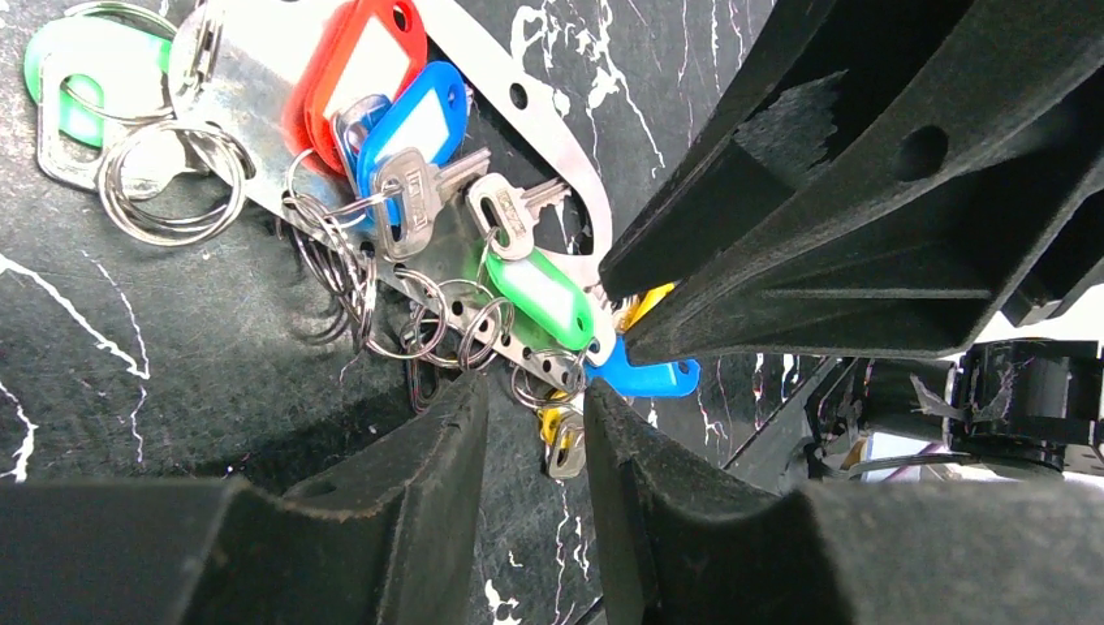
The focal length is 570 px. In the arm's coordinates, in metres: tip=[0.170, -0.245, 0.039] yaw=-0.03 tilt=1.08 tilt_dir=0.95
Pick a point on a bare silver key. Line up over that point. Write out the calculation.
Bare silver key: pixel (504, 207)
Spot straight below the gripper: (468, 373)
Error right in the image ~ 0.006 m
Error up in the image ~ 0.049 m
Image right, in the arm's axes = (cos(yaw), sin(yaw)) = (cos(-0.03), sin(-0.03)) = (1.000, -0.030)
Image up, in the arm's axes = (-sin(yaw), cos(yaw)) = (0.030, 1.000)
Move = error right * image right + error up * image up = 0.006 * (1.000, -0.030) + 0.049 * (0.030, 1.000) = (0.007, 0.049) m
Target = tip + move = (0.170, -0.245) + (0.007, 0.049) = (0.177, -0.196) m
Length of the move = sqrt(0.007**2 + 0.049**2) = 0.049 m
Lined up to begin with (within 0.02 m)? 0.049 >= 0.02, so no
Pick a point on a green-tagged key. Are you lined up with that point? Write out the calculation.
Green-tagged key: pixel (530, 280)
Spot straight below the gripper: (468, 373)
Error right in the image ~ 0.011 m
Error up in the image ~ 0.028 m
Image right, in the arm's axes = (cos(yaw), sin(yaw)) = (cos(-0.03), sin(-0.03)) = (1.000, -0.030)
Image up, in the arm's axes = (-sin(yaw), cos(yaw)) = (0.030, 1.000)
Move = error right * image right + error up * image up = 0.011 * (1.000, -0.030) + 0.028 * (0.030, 1.000) = (0.012, 0.028) m
Target = tip + move = (0.170, -0.245) + (0.012, 0.028) = (0.182, -0.217) m
Length of the move = sqrt(0.012**2 + 0.028**2) = 0.030 m
Lined up (within 0.02 m)? 0.030 >= 0.02, so no
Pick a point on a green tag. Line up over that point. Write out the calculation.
Green tag: pixel (70, 33)
Spot straight below the gripper: (468, 373)
Error right in the image ~ -0.090 m
Error up in the image ~ 0.070 m
Image right, in the arm's axes = (cos(yaw), sin(yaw)) = (cos(-0.03), sin(-0.03)) = (1.000, -0.030)
Image up, in the arm's axes = (-sin(yaw), cos(yaw)) = (0.030, 1.000)
Move = error right * image right + error up * image up = -0.090 * (1.000, -0.030) + 0.070 * (0.030, 1.000) = (-0.088, 0.073) m
Target = tip + move = (0.170, -0.245) + (-0.088, 0.073) = (0.082, -0.172) m
Length of the move = sqrt((-0.088)**2 + 0.073**2) = 0.114 m
Lined up to begin with (within 0.02 m)? 0.114 >= 0.02, so no
